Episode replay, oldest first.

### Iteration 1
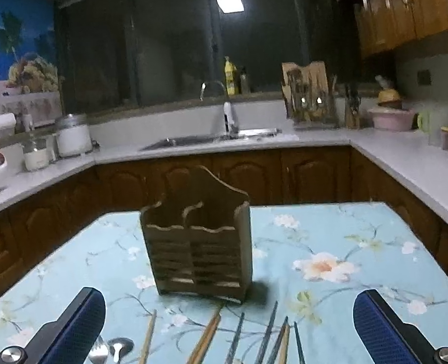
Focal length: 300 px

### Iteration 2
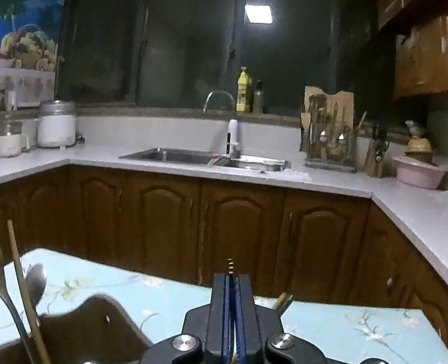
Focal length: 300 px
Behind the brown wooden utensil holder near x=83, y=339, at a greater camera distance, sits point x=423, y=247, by 0.45 m.
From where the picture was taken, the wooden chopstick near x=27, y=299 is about 0.17 m away.
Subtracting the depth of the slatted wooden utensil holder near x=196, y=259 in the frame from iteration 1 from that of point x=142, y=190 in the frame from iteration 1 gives 1.27 m.
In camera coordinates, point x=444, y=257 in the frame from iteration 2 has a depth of 0.53 m.
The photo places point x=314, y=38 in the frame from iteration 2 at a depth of 1.71 m.
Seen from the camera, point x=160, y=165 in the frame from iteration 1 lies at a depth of 1.63 m.
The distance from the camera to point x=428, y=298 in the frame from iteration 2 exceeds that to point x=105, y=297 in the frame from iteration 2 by 0.39 m.
